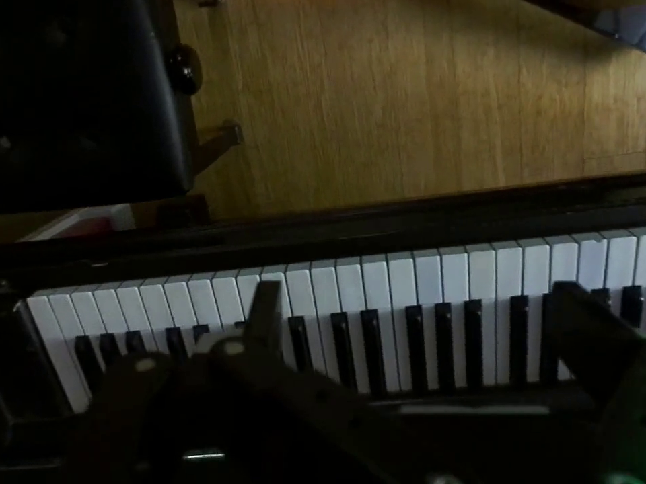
Q1. Depth to the spot at pixel 451,263, please. Tell me briefly.
A1. About 17.3 inches from the camera.

Q2. The spot at pixel 381,183 or the spot at pixel 359,360: which one is farther away from the camera? Tell me briefly.
A2. I'd go with the spot at pixel 381,183.

Q3. Judging by depth only, is the spot at pixel 348,318 nearer to the viewer than the spot at pixel 597,93? Answer yes or no.
A3. Yes.

Q4. How far away from the viewer does the spot at pixel 630,277 sit? Tell me briefly.
A4. Somewhere near 17.1 inches.

